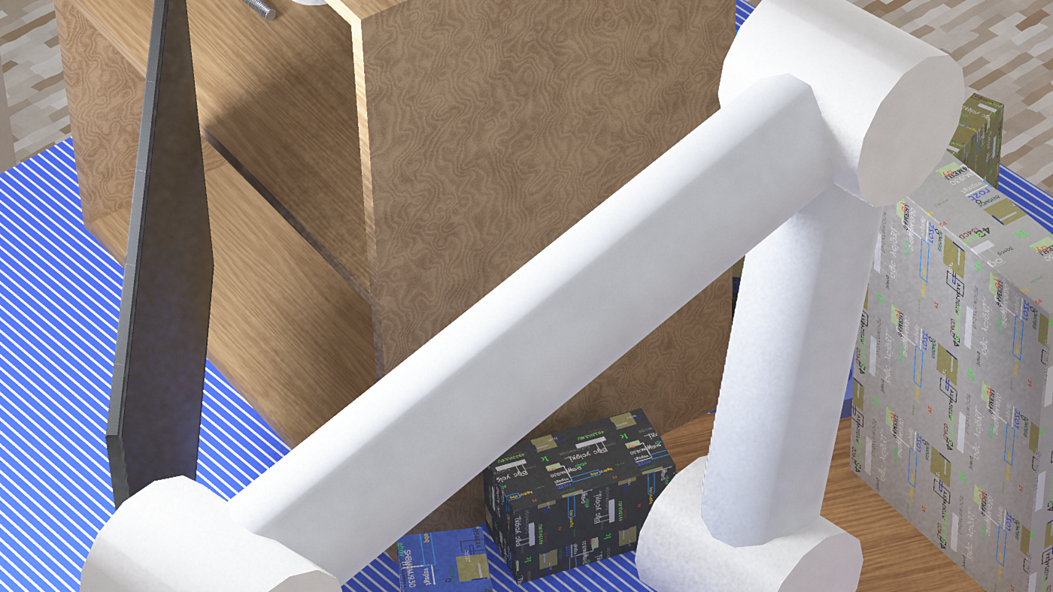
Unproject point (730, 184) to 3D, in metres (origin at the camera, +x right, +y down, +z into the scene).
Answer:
(0.126, -0.069, 2.344)

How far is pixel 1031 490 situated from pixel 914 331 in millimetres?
142

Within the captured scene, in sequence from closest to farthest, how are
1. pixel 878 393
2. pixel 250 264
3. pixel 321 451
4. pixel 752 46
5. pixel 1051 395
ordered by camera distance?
pixel 321 451 → pixel 752 46 → pixel 1051 395 → pixel 878 393 → pixel 250 264

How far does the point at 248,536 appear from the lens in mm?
2203

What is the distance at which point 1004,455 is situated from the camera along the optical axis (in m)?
2.664

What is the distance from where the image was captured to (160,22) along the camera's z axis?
2.536m

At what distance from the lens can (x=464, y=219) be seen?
8.636 feet

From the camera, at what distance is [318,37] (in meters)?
2.858

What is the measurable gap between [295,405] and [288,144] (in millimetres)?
246

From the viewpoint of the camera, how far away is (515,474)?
108.64 inches

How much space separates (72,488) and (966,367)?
2.261ft

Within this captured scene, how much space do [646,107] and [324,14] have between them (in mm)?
322

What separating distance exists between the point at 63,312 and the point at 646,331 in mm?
815

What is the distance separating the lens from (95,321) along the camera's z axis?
3.012 metres

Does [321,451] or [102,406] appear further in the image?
[102,406]

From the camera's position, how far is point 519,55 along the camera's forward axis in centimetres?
257.2

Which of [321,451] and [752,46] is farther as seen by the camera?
[752,46]

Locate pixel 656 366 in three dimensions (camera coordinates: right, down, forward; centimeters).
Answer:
(9.8, 5.3, 284.7)

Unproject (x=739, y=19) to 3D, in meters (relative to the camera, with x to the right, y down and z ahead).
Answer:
(0.184, -0.239, 3.286)

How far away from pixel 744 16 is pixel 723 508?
32.39 inches

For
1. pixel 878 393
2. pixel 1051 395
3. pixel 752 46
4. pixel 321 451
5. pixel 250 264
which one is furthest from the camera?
pixel 250 264

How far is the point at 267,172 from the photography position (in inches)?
107.87

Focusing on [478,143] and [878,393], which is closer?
[478,143]
